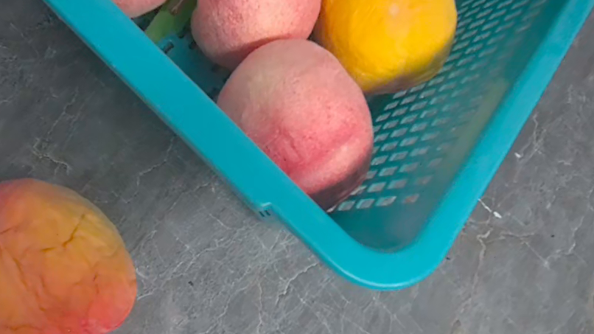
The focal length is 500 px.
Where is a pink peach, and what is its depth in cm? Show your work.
Position in the image: (292, 96)
Edges: (250, 55), (366, 173)
Size in the image = sqrt((366 - 250)**2 + (173 - 55)**2) = 165 px
Actual size ~ 7.4 cm
Distance from the camera = focal length * actual size / size in the image = 500 * 7.4 / 165 = 22.4 cm
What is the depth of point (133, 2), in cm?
24.2
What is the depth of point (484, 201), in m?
0.33
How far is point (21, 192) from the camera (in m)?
0.19
